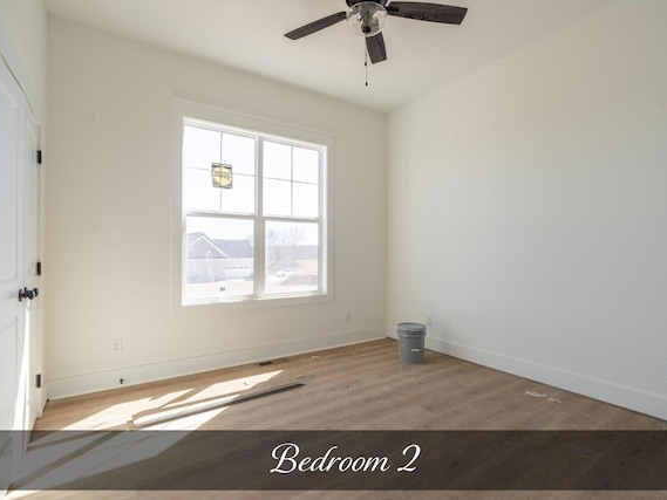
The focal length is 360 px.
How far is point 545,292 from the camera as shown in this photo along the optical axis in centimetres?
328

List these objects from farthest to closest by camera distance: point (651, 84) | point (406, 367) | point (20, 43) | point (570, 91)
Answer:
point (406, 367) → point (570, 91) → point (651, 84) → point (20, 43)

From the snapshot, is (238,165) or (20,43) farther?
(238,165)

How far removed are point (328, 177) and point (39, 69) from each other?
2819 millimetres

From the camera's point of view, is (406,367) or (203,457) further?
(406,367)

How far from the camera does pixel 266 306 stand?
4084 mm

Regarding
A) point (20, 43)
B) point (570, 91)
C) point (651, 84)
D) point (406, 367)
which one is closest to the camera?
point (20, 43)

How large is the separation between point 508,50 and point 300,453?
12.9ft

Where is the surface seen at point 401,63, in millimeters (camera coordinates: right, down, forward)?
(707, -1925, 3690)

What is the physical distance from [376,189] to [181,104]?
2597 millimetres

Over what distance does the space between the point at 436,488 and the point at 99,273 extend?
310 cm

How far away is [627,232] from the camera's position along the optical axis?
2.74 m

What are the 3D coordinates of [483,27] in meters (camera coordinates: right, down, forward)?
(1.31, -1.93, 3.07)

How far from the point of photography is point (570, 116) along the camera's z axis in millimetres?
3098

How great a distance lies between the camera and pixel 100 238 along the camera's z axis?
3.22 metres

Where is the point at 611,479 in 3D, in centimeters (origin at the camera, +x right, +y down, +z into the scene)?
(151, 125, 190)

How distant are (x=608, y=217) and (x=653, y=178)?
392mm

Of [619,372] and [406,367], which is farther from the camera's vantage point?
[406,367]

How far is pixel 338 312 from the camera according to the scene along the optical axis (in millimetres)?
4641

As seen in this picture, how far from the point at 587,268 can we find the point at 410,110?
9.44ft

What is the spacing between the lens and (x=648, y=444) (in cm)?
223

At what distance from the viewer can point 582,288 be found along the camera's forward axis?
302 centimetres

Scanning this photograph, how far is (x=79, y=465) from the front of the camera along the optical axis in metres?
2.13
